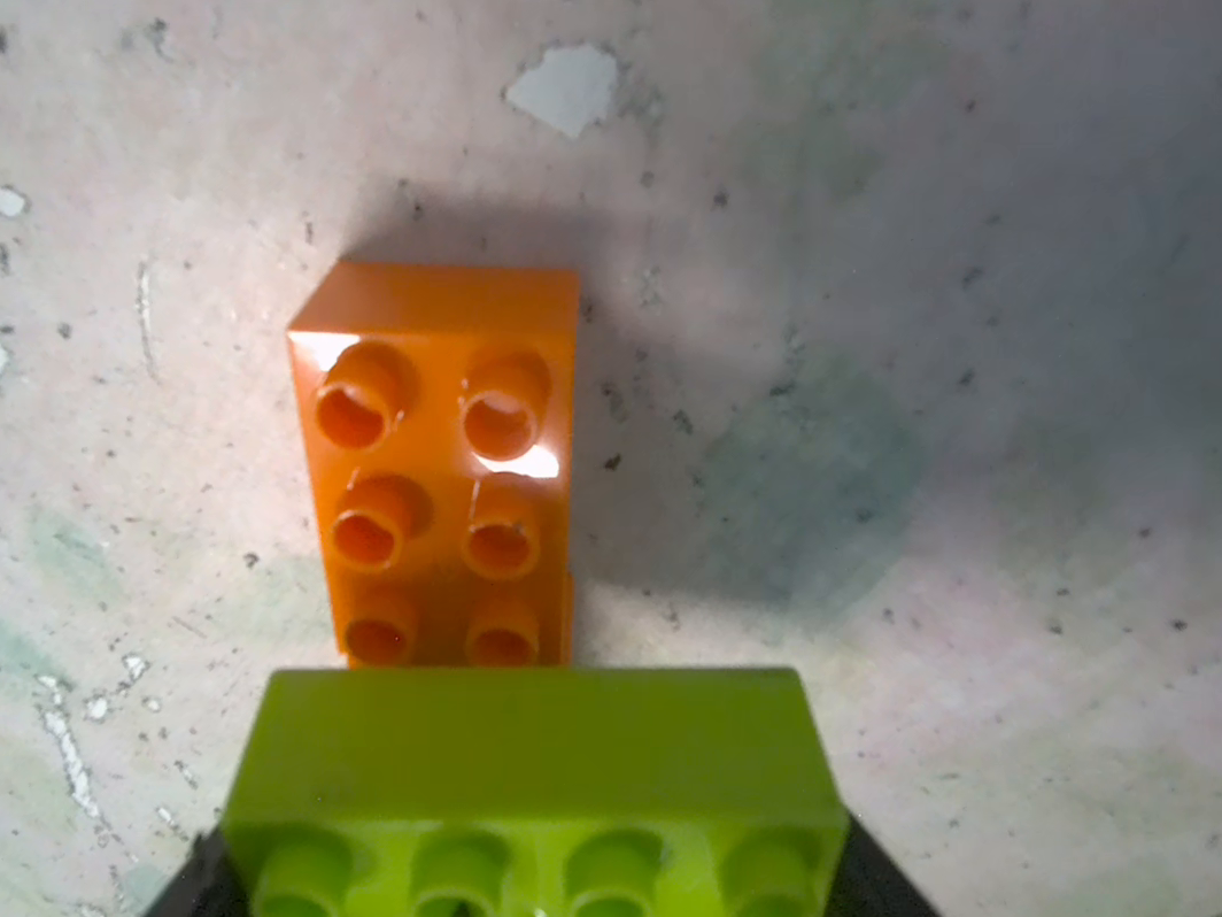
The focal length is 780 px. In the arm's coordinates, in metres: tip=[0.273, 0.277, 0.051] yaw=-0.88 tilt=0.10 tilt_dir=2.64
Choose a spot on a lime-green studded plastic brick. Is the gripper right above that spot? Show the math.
Lime-green studded plastic brick: at (536, 757)
Spot straight below the gripper: (519, 835)
Error right in the image ≈ 0.003 m
Error up in the image ≈ 0.025 m
Image right, in the arm's axes = (cos(yaw), sin(yaw)) = (cos(-0.88), sin(-0.88)) = (0.637, -0.771)
Image up, in the arm's axes = (-sin(yaw), cos(yaw)) = (0.771, 0.637)
Move = error right × image right + error up × image up = 0.003 × (0.637, -0.771) + 0.025 × (0.771, 0.637) = (0.021, 0.014) m
Goal = tip + move = (0.273, 0.277) + (0.021, 0.014) = (0.294, 0.291) m
Distance to move = √(0.021² + 0.014²) = 0.025 m
Lined up (within 0.02 m)? 0.025 ≥ 0.02, so no
